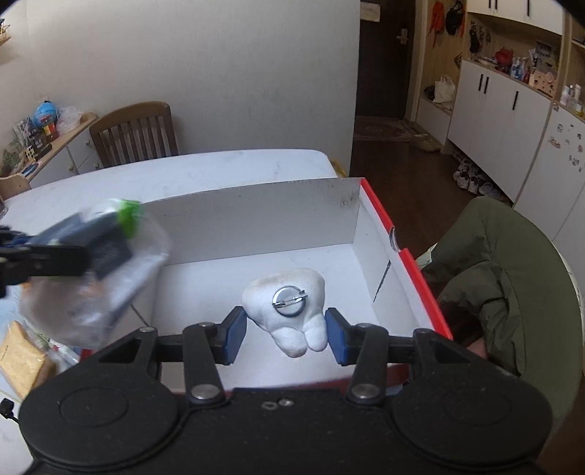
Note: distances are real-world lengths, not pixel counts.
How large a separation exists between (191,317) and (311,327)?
0.22m

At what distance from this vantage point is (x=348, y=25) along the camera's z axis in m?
0.87

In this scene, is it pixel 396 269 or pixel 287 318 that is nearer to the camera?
pixel 287 318

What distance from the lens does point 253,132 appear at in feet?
4.07

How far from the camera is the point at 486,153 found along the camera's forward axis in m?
1.60

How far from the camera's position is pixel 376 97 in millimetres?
2554

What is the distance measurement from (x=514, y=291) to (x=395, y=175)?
180.3cm

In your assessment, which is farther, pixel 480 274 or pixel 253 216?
pixel 480 274

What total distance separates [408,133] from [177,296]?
286.7 cm

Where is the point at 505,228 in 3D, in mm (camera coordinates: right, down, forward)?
(405, -39, 385)

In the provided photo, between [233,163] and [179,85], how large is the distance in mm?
830

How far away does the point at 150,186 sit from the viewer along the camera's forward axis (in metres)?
0.52

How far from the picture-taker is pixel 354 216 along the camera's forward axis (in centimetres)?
34.3

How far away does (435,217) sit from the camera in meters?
1.60

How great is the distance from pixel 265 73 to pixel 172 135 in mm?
506

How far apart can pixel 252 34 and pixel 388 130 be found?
205.4cm

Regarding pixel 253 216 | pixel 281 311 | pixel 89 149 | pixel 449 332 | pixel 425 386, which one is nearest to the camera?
pixel 425 386

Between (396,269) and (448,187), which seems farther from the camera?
(448,187)

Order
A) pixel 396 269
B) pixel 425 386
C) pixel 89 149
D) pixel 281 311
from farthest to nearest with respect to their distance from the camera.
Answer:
pixel 89 149 > pixel 396 269 > pixel 281 311 > pixel 425 386

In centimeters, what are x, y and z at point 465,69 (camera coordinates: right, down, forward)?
(149.1, -150.8, 152.5)

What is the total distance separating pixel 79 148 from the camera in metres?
0.92

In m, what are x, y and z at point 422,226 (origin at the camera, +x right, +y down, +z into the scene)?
(0.844, -0.147, 1.550)

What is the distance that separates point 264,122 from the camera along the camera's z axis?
1208 millimetres
